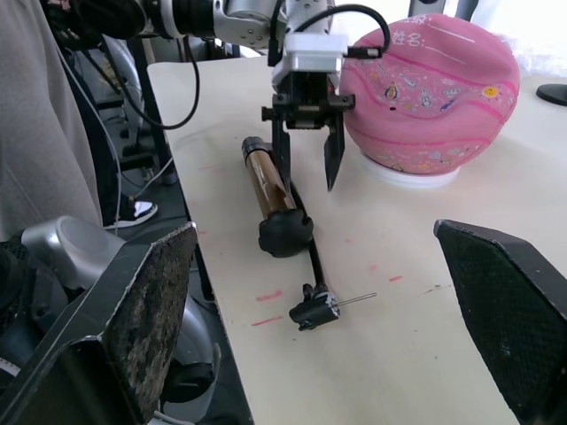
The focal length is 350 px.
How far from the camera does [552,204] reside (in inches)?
13.36

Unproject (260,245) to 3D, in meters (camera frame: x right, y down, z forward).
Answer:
(-0.021, 0.029, 0.284)

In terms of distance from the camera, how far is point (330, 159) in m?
0.328

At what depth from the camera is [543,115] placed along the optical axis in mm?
523

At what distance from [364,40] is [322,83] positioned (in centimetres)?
11.4

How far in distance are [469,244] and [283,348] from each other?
0.167m

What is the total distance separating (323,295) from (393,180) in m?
0.198

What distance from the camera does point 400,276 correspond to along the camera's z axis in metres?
0.270

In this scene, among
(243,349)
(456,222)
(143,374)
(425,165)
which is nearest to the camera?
(143,374)

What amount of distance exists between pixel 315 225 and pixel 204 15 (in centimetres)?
25.0

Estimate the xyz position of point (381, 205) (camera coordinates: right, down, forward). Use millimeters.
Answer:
(96, -4, 346)

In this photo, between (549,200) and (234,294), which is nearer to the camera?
(234,294)

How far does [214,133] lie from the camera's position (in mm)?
497

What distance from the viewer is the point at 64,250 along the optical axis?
1.250 ft

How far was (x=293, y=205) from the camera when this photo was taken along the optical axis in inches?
12.40

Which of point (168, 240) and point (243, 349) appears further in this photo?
point (243, 349)

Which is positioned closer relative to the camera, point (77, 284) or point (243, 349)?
point (243, 349)

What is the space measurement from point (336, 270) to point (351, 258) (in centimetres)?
1.9

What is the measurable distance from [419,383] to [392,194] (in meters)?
0.202

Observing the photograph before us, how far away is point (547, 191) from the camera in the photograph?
358 millimetres

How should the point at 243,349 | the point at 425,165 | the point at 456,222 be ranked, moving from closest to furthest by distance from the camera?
the point at 456,222
the point at 243,349
the point at 425,165

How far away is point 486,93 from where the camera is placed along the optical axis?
0.294 meters

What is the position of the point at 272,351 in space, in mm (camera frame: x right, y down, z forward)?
(-8, 90, 221)
